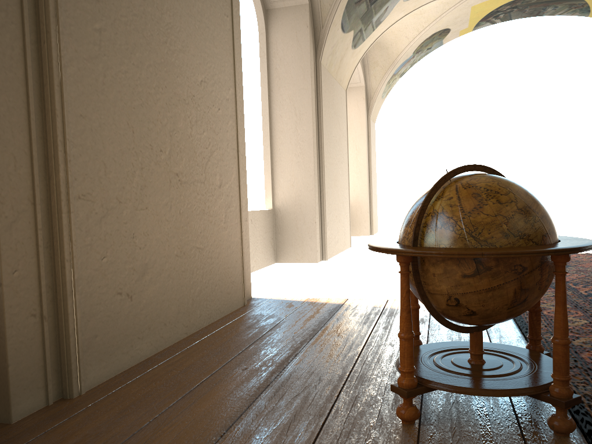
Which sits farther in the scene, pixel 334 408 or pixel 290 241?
pixel 290 241

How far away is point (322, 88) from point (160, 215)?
726cm

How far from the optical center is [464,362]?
3.13 m

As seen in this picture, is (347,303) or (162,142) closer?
(162,142)

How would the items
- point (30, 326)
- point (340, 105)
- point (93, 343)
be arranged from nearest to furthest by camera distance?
point (30, 326), point (93, 343), point (340, 105)

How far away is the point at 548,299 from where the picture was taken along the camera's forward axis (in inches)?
235

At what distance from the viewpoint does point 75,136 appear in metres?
3.52

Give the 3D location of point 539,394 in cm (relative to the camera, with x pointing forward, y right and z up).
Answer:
(269, 128, -91)

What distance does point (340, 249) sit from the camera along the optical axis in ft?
41.4

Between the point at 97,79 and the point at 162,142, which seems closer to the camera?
the point at 97,79

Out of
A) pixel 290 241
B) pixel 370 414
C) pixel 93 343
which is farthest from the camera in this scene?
pixel 290 241

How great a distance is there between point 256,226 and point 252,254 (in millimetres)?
574

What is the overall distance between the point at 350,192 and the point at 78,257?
599 inches

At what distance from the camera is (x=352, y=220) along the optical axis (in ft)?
60.1

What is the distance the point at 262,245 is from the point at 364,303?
13.7 feet

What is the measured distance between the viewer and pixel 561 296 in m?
2.61

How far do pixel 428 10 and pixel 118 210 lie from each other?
47.3ft

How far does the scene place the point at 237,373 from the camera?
380 centimetres

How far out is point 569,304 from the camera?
18.5ft

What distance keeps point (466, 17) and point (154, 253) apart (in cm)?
1601

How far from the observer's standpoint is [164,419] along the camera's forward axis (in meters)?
3.01

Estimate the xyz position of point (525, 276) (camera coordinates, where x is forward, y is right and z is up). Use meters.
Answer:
(2.69, 1.20, -0.29)

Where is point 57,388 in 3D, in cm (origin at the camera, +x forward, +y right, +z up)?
(340, -159, -111)
